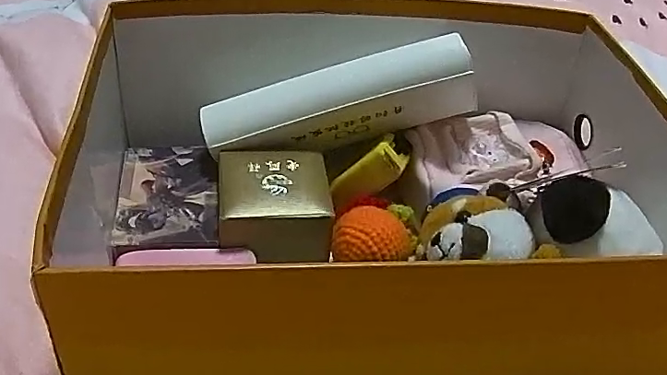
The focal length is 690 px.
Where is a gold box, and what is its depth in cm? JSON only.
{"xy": [274, 206], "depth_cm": 31.1}
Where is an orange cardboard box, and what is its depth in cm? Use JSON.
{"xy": [388, 348], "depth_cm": 21.5}
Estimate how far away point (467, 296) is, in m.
0.198
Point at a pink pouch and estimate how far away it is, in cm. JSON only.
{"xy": [473, 146], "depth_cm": 33.4}
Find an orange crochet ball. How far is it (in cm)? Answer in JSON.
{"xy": [371, 237], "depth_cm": 30.4}
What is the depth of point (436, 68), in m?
0.319
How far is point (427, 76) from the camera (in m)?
0.321
